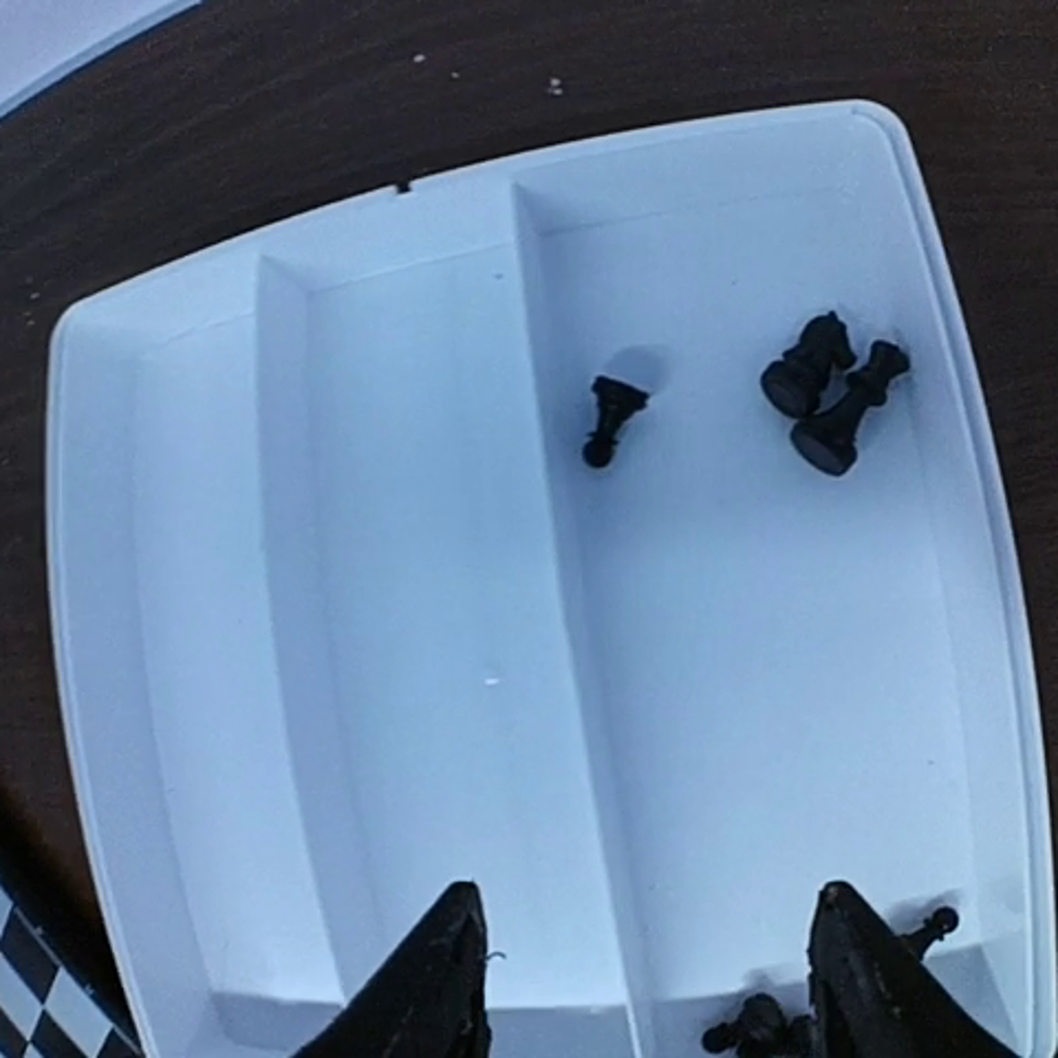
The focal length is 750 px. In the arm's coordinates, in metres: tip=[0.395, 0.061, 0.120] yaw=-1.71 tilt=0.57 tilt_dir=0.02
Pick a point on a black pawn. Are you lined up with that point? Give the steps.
Black pawn: pixel (825, 439)
Spot straight below the gripper: (688, 780)
Error right in the image: about 0.038 m
Error up in the image: about 0.089 m
Image right, in the arm's axes = (cos(yaw), sin(yaw)) = (cos(-1.71), sin(-1.71)) = (-0.139, -0.990)
Image up, in the arm's axes = (-sin(yaw), cos(yaw)) = (0.990, -0.139)
Move = error right * image right + error up * image up = 0.038 * (-0.139, -0.990) + 0.089 * (0.990, -0.139) = (0.083, -0.050) m
New position = tip + move = (0.395, 0.061) + (0.083, -0.050) = (0.478, 0.011) m
Length of the move = sqrt(0.083^2 + (-0.050)^2) = 0.097 m
Lined up (within 0.02 m)? 0.097 >= 0.02, so no
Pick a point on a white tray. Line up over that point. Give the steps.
White tray: pixel (389, 651)
Spot straight below the gripper: (688, 780)
Error right in the image: about -0.087 m
Error up in the image: about 0.035 m
Image right, in the arm's axes = (cos(yaw), sin(yaw)) = (cos(-1.71), sin(-1.71)) = (-0.139, -0.990)
Image up, in the arm's axes = (-sin(yaw), cos(yaw)) = (0.990, -0.139)
Move = error right * image right + error up * image up = -0.087 * (-0.139, -0.990) + 0.035 * (0.990, -0.139) = (0.047, 0.081) m
New position = tip + move = (0.395, 0.061) + (0.047, 0.081) = (0.442, 0.142) m
Length of the move = sqrt(0.047^2 + 0.081^2) = 0.094 m
Lined up already (within 0.02 m)? 0.094 >= 0.02, so no
